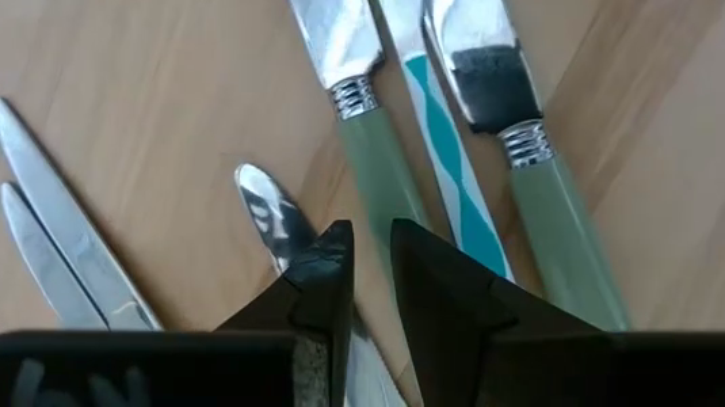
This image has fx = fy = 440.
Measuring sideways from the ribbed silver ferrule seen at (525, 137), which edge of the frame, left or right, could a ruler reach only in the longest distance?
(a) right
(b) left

(b)

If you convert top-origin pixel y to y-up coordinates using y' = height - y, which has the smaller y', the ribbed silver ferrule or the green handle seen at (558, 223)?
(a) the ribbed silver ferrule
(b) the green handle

(b)

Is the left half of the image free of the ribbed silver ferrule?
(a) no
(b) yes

(b)

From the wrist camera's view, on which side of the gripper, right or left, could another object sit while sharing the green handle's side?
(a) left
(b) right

(b)

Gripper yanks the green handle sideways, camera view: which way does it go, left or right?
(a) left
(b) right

(a)

